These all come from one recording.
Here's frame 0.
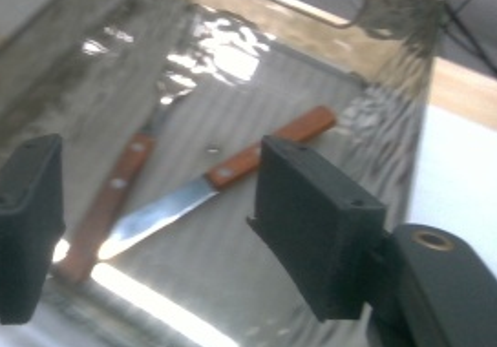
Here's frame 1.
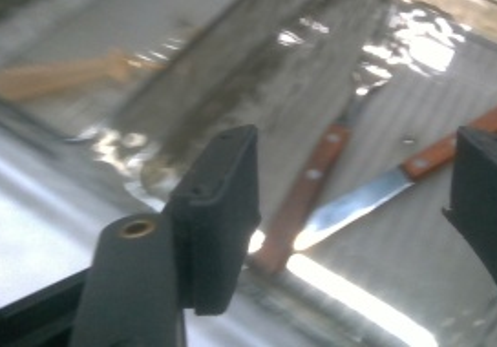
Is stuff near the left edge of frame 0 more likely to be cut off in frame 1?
no

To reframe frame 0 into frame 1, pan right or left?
left

